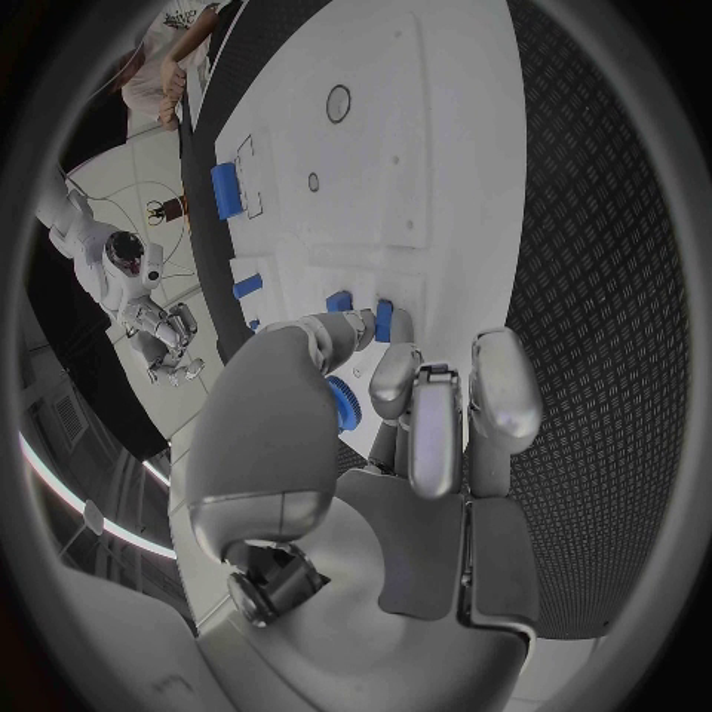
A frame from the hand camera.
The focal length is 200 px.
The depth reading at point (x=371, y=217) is 4.5 in.
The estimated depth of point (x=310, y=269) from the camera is 6.7 in.
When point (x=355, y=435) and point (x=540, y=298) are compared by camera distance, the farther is point (x=355, y=435).
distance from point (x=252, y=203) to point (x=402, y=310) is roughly 6.9 in
